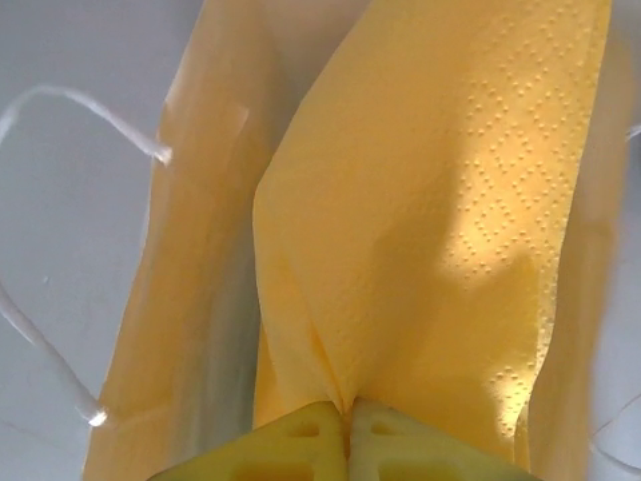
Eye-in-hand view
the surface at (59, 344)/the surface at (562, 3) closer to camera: surface at (562, 3)
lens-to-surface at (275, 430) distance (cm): 7.9
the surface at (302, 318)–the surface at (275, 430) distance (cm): 2.6
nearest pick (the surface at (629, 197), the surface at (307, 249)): surface at (307, 249)
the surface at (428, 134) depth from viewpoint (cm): 9.5
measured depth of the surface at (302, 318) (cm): 10.0
